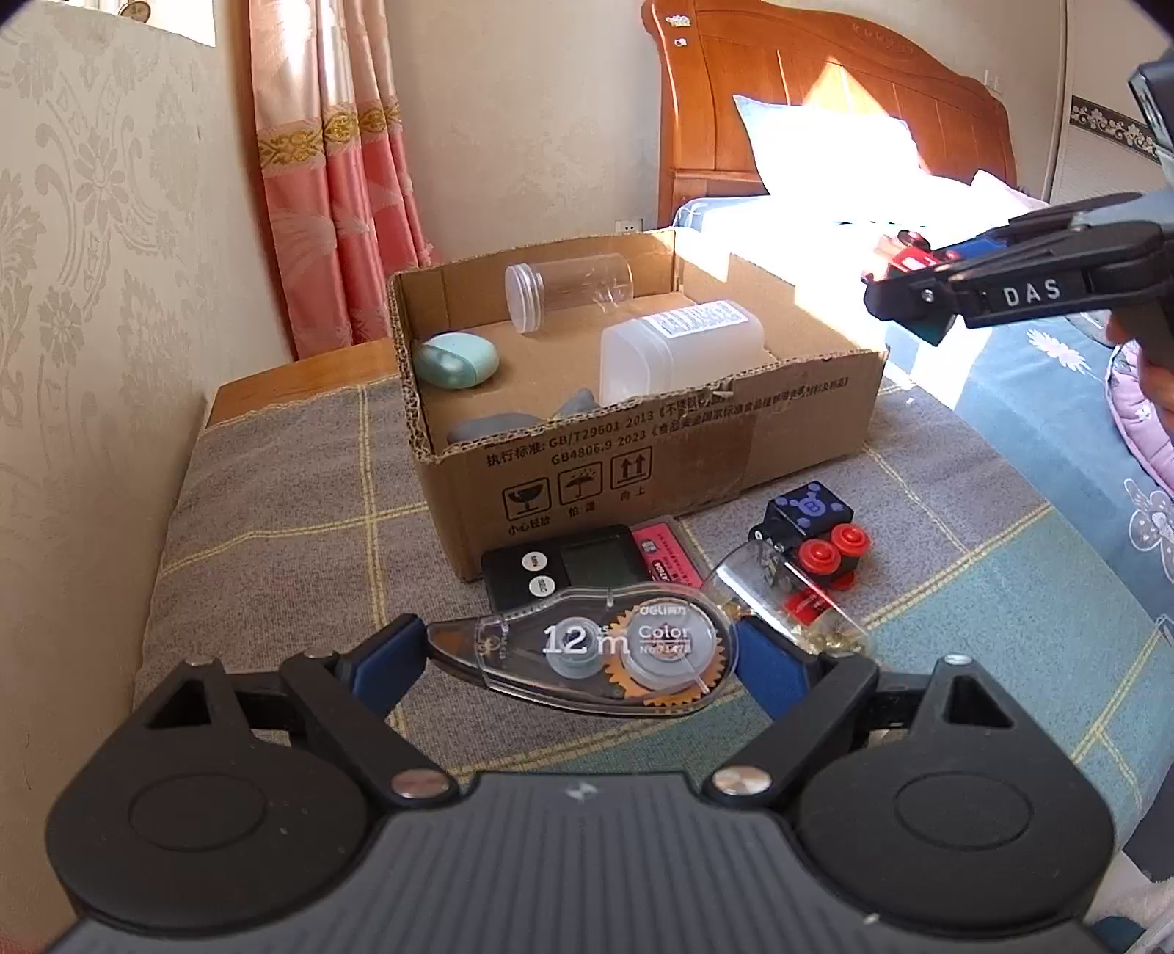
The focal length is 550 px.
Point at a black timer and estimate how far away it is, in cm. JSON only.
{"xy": [605, 558], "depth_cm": 24.1}
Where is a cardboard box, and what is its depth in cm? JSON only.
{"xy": [642, 459], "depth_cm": 24.3}
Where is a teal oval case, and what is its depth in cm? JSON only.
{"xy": [454, 359], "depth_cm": 34.0}
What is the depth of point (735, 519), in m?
0.28
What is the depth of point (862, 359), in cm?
25.8
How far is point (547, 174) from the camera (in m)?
1.29
